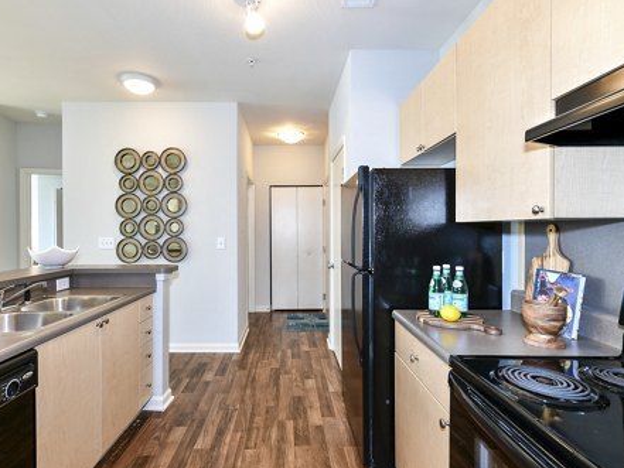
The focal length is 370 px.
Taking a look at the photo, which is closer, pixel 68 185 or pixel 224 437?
pixel 224 437

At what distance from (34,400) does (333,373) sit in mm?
2455

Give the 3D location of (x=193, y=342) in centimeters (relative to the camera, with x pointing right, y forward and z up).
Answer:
(-131, 392, -119)

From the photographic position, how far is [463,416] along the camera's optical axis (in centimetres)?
114

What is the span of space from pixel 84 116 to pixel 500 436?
4.47 meters

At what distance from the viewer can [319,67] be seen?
10.4 feet

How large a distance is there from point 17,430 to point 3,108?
4.29m

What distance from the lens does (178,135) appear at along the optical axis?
3900 mm

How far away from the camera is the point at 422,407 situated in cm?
150

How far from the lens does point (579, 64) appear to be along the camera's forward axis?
108cm

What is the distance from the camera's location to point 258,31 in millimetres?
1933

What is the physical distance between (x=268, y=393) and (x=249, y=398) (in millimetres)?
158

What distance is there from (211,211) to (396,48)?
2352 millimetres

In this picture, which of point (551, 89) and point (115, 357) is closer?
point (551, 89)

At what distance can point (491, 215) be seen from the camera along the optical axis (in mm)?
1525

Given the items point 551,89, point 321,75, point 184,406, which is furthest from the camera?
point 321,75

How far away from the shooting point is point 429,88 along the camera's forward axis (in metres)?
2.17

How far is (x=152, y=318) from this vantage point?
8.44 ft

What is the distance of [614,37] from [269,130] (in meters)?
4.42

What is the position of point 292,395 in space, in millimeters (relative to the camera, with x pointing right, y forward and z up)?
(-166, 2905, -1280)

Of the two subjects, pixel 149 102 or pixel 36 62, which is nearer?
pixel 36 62

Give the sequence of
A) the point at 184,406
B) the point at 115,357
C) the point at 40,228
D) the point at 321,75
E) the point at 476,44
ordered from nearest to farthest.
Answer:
the point at 476,44 → the point at 115,357 → the point at 184,406 → the point at 321,75 → the point at 40,228

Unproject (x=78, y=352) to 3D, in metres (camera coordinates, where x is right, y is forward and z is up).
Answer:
(-1.10, 1.66, -0.56)
